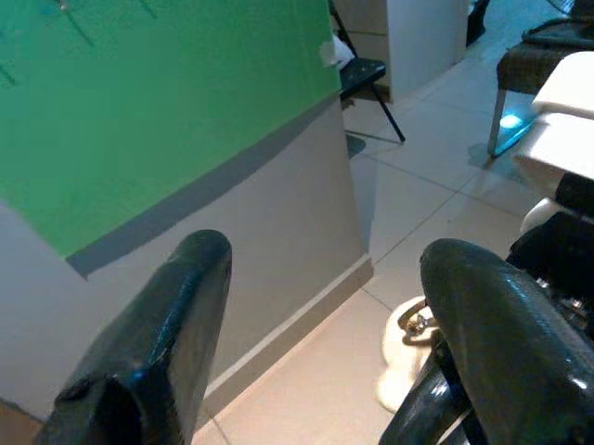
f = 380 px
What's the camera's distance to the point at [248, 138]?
Approximately 0.625 meters.
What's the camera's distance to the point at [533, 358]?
Approximately 0.061 meters.
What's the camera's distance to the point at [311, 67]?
Approximately 0.681 meters.
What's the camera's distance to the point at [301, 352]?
Approximately 1.017 meters.
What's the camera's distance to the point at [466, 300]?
Approximately 0.080 meters.
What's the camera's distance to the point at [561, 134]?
Approximately 0.092 meters.
